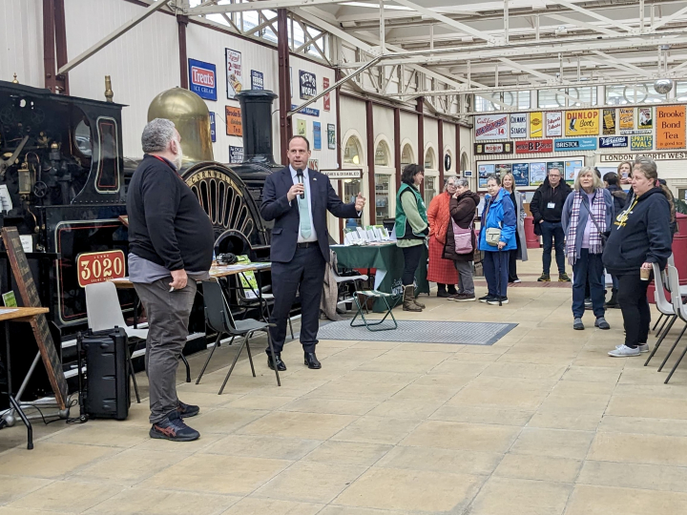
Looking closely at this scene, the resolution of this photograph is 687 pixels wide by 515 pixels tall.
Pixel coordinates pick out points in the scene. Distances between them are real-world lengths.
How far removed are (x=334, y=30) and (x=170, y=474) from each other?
1329 centimetres

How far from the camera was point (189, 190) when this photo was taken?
4474 mm

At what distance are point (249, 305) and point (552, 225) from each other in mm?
5542

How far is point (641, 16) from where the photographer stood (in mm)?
12627

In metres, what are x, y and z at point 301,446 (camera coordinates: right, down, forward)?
(-0.22, 0.97, 4.28)

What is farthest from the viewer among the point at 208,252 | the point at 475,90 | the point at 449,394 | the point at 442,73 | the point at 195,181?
the point at 442,73

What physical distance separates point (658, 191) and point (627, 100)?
21.1 meters

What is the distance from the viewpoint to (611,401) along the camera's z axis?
509 cm

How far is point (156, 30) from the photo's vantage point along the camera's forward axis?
1096cm

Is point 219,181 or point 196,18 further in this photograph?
point 196,18

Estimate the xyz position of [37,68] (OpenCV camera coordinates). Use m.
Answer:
(-3.25, -2.02, 8.89)

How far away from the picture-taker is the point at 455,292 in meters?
10.8

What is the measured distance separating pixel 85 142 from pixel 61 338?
1470 millimetres

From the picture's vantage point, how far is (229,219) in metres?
7.87

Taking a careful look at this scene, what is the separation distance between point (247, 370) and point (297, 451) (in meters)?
2.19

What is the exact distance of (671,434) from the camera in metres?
4.37

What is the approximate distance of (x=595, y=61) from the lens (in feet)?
68.6

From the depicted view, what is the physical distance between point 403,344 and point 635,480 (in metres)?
3.71

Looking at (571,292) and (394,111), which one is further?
(394,111)

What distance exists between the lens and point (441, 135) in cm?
2430

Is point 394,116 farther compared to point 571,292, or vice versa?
point 394,116

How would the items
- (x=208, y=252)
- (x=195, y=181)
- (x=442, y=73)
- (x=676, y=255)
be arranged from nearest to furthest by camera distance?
(x=208, y=252) → (x=195, y=181) → (x=676, y=255) → (x=442, y=73)

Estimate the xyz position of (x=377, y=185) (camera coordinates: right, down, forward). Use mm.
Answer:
(789, -1679, 19574)
